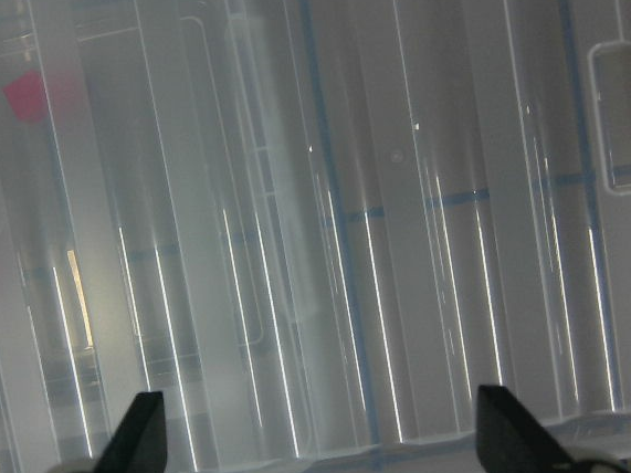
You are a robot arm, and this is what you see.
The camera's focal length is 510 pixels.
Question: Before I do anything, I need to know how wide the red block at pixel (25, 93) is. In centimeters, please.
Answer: The red block at pixel (25, 93): about 3.4 centimeters.

